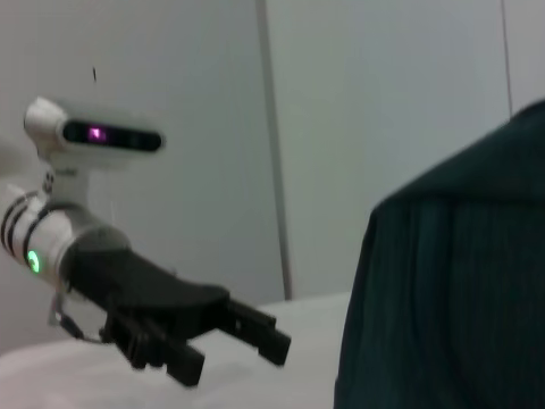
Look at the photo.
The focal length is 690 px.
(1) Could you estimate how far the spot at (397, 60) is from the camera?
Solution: ~0.87m
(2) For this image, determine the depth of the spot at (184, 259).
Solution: ~1.42m
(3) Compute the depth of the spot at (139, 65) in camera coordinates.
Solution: ~1.37m
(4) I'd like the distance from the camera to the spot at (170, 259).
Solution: ~1.42m
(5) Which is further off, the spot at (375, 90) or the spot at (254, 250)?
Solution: The spot at (254, 250)
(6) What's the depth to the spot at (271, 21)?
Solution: ~1.24m
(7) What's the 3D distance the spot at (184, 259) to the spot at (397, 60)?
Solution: ~0.71m
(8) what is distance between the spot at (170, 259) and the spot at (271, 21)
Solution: ~0.52m
